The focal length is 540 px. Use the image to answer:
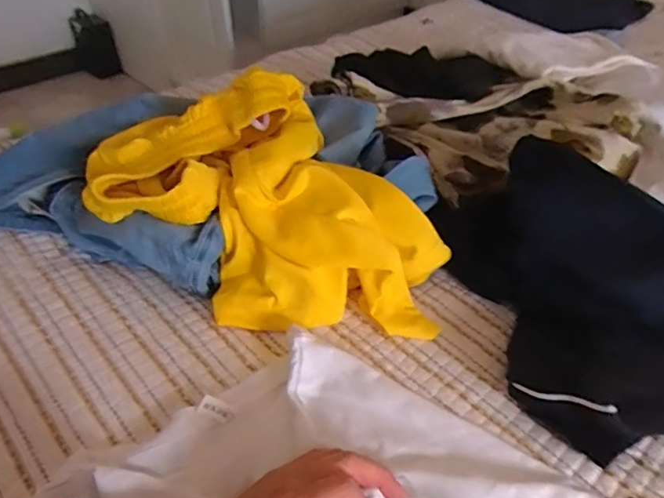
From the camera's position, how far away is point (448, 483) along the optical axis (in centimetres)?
36.8

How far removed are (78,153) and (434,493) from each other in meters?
0.507

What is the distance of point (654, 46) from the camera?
3.555 ft

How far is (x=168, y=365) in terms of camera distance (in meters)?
0.454

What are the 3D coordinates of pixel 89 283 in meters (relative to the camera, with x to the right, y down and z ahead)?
(-0.234, 0.034, 0.533)

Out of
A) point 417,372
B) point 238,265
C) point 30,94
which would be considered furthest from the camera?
point 30,94

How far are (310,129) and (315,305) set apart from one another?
0.642 ft

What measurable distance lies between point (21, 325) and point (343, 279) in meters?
0.290

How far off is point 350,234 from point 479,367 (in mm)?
166

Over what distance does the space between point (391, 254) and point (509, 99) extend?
33.9 centimetres

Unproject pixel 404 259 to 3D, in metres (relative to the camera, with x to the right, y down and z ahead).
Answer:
(0.071, 0.010, 0.514)

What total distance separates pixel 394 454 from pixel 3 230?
1.540ft

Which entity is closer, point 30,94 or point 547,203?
point 547,203

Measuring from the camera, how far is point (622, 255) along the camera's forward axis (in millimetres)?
447

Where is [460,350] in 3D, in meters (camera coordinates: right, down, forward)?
(0.118, 0.094, 0.485)

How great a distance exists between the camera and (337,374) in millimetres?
446

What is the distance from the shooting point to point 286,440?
0.398 metres

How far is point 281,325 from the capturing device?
51.2cm

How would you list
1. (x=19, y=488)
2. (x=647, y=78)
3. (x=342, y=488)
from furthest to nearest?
(x=647, y=78), (x=19, y=488), (x=342, y=488)

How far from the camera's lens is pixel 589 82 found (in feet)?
2.562

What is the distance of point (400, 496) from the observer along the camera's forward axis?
1.137ft

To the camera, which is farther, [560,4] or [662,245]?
[560,4]
